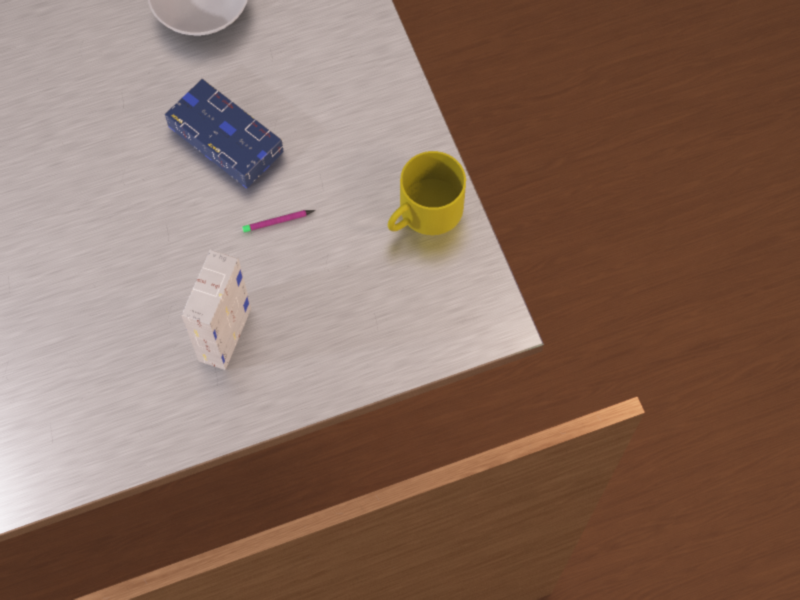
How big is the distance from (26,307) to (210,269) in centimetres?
32.1

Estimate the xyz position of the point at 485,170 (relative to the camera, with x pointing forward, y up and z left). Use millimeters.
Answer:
(2892, 267, -177)

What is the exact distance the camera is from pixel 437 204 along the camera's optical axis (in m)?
1.984

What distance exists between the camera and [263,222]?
6.454ft

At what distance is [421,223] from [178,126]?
1.244 ft

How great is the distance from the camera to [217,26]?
2091 millimetres

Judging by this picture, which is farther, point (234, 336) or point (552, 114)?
point (552, 114)

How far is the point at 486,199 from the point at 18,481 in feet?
4.308

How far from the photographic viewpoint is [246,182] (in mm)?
1982

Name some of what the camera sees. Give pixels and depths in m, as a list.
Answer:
- pen (277, 220): 1.969 m

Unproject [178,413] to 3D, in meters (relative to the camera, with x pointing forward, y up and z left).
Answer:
(1.868, -0.151, 0.295)

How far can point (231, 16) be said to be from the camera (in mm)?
2095

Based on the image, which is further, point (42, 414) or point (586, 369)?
point (586, 369)

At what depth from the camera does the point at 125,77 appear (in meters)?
2.070

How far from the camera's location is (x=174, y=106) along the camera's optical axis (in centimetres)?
200.7

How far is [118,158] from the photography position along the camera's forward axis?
79.42 inches

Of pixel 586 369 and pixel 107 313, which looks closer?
pixel 107 313

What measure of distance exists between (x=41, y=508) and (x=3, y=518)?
0.163 feet
